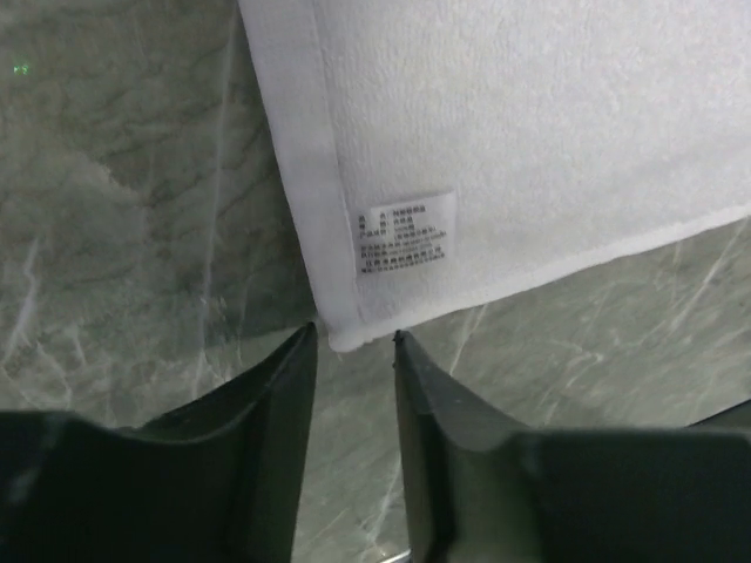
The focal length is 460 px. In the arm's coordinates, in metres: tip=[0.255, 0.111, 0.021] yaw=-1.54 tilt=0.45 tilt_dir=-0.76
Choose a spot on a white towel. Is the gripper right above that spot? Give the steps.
White towel: at (546, 140)
Where the gripper would land: (346, 319)
Offset right in the image ≈ 0.070 m
Offset up in the image ≈ 0.054 m
Image right, in the arm's axes = (cos(yaw), sin(yaw)) = (cos(-1.54), sin(-1.54)) = (0.031, -1.000)
Image up, in the arm's axes = (-sin(yaw), cos(yaw)) = (1.000, 0.031)
Move = offset right * image right + offset up * image up = 0.070 * (0.031, -1.000) + 0.054 * (1.000, 0.031) = (0.056, -0.068) m
Goal = tip + move = (0.255, 0.111) + (0.056, -0.068) = (0.311, 0.043) m
Distance to move = sqrt(0.056^2 + (-0.068)^2) = 0.088 m
Lined up (within 0.02 m)? 0.088 >= 0.02, so no
